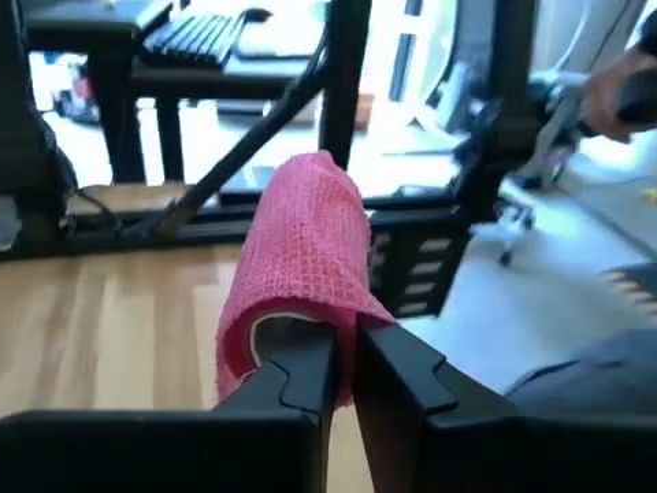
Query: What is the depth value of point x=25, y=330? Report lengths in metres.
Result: Estimated at 0.425 m.
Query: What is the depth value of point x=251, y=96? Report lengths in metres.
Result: Estimated at 0.827 m.
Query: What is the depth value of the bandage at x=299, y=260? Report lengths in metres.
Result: Estimated at 0.105 m.
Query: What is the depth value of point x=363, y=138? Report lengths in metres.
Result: Estimated at 2.881 m.
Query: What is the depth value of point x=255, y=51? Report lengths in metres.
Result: Estimated at 0.907 m.
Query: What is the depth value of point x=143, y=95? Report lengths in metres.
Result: Estimated at 0.803 m.
